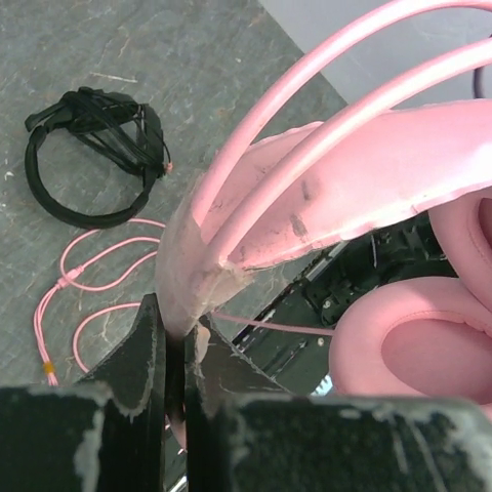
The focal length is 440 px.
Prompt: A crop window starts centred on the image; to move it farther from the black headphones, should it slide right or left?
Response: right

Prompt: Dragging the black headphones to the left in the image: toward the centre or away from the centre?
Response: away from the centre

